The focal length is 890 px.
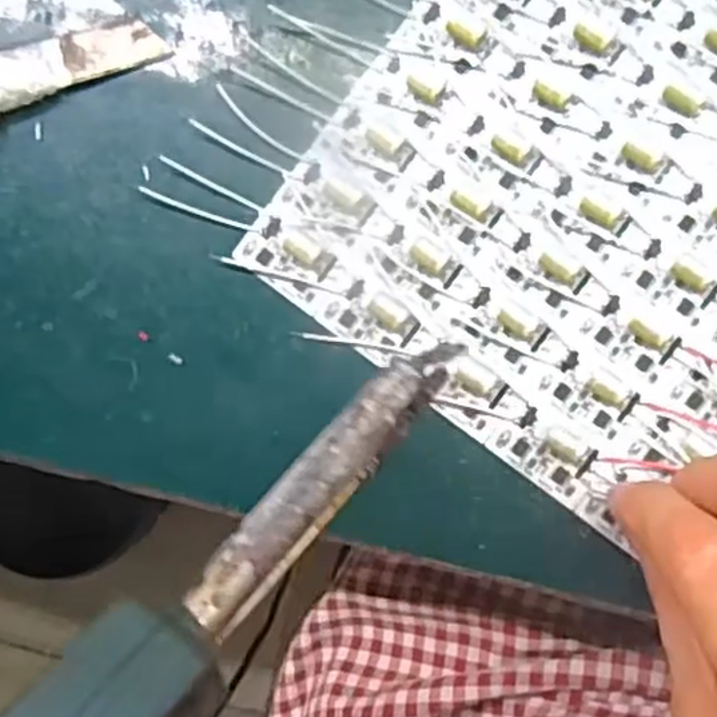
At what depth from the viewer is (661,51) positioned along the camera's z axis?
282mm

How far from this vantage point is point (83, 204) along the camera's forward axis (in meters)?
0.303

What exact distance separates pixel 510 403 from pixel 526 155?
0.081m

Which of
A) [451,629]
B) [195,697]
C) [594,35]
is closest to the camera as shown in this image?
[195,697]

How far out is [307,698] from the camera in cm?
41.1

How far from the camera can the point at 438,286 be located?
29.0 cm

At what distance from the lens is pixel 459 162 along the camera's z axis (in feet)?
0.948

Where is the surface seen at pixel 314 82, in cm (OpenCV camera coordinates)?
(-1.5, -9.3, 29.3)

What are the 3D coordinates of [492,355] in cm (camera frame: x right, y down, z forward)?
(4.4, -0.1, 28.9)

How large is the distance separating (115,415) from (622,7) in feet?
0.712

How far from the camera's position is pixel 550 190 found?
28.6 centimetres

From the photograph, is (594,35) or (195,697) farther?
(594,35)

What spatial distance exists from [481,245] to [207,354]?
99 mm

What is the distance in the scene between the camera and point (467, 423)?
290 millimetres

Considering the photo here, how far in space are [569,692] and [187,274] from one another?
217 millimetres

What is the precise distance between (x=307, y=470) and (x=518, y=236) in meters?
0.120

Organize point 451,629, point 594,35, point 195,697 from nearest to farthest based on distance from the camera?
point 195,697
point 594,35
point 451,629

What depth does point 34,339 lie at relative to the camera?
304 mm

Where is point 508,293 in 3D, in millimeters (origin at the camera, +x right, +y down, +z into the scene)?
(49, -22, 287)

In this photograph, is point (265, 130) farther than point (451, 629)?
No

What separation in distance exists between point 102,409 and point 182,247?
0.061 meters

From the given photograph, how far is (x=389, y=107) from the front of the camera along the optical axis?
0.290 m
